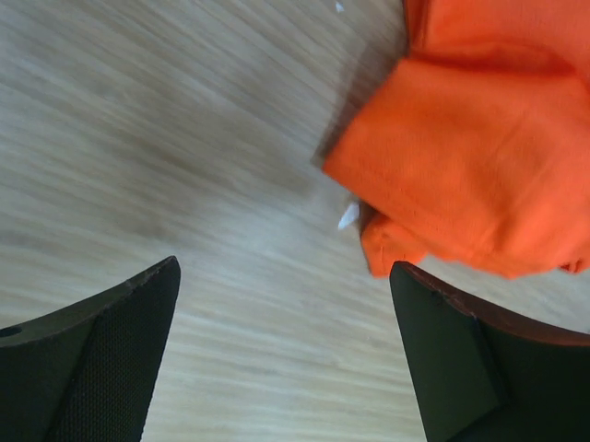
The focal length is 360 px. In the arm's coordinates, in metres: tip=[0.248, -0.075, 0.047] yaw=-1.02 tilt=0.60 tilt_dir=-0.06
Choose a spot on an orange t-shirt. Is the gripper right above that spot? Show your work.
Orange t-shirt: pixel (479, 138)
Going straight down, the gripper lands at: (261, 233)
Offset right in the image ≈ 0.086 m
Offset up in the image ≈ 0.050 m
Image right, in the arm's axes = (cos(yaw), sin(yaw)) = (cos(-1.02), sin(-1.02)) = (0.523, -0.852)
Image up, in the arm's axes = (-sin(yaw), cos(yaw)) = (0.852, 0.523)
Move = offset right × image right + offset up × image up = 0.086 × (0.523, -0.852) + 0.050 × (0.852, 0.523) = (0.088, -0.047) m
Target = tip + move = (0.248, -0.075) + (0.088, -0.047) = (0.336, -0.122) m
Length of the move = √(0.088² + (-0.047)²) = 0.100 m
Lined up (within 0.02 m)? 0.100 ≥ 0.02, so no
